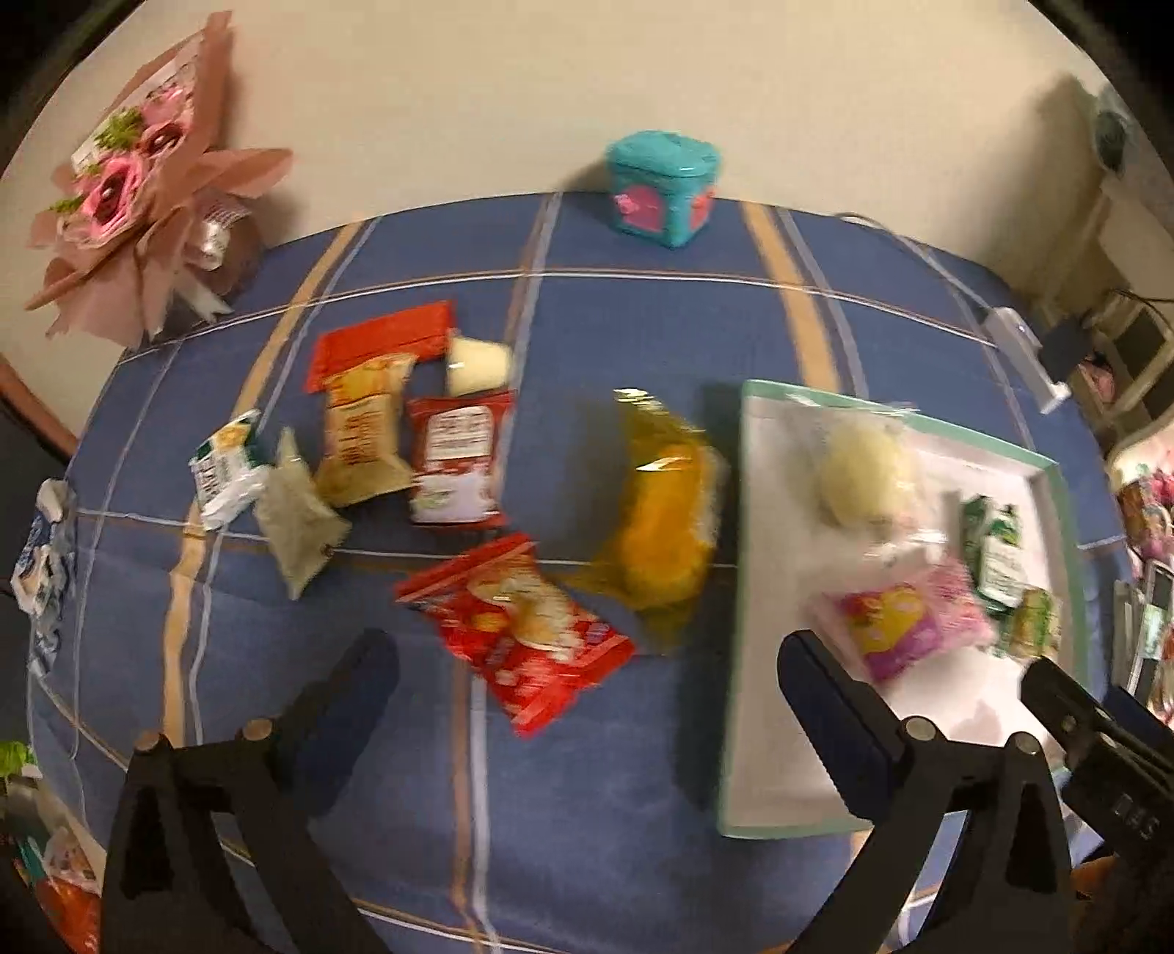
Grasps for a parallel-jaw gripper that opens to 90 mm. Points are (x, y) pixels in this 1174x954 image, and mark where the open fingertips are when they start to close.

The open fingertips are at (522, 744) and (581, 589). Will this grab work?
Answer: Yes

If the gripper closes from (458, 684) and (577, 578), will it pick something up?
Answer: Yes

